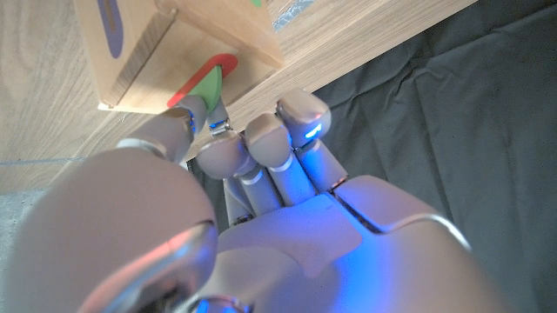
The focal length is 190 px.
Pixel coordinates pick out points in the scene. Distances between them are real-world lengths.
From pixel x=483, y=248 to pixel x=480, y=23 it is 15.2 inches.
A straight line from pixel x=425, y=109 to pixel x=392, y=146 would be 3.4 inches long.
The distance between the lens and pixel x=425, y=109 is 15.4 inches.
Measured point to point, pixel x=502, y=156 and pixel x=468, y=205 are 3.9 inches apart.
